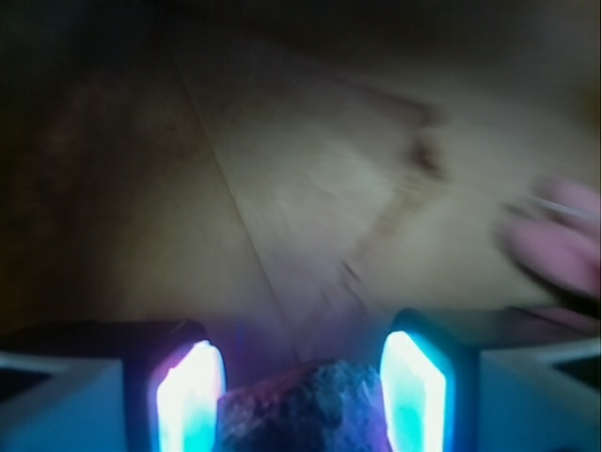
camera-to-point at x=403, y=153 distance: 96 mm.
the point at x=396, y=99 distance to camera: 97 mm.
lens-to-point at x=478, y=184 distance: 93 mm.
viewer distance to the point at x=390, y=126: 97 mm.
